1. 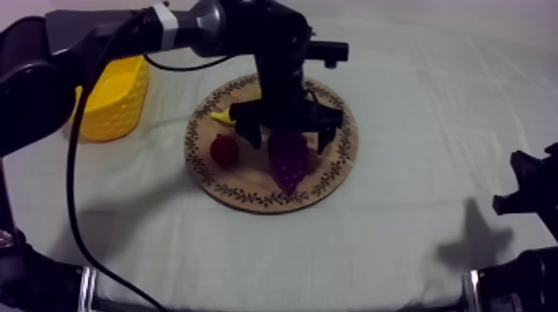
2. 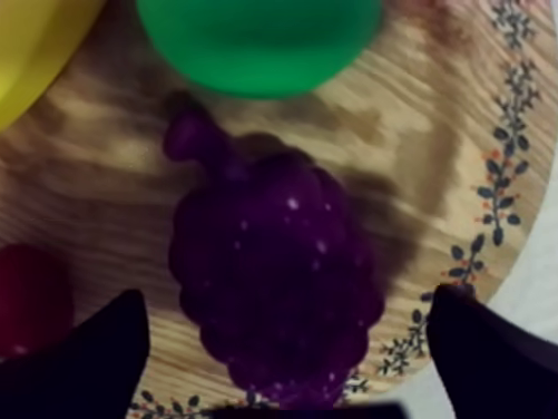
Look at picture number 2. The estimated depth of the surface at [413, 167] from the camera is 6.7 in.
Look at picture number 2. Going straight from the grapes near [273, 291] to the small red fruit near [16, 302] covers 3.7 in.
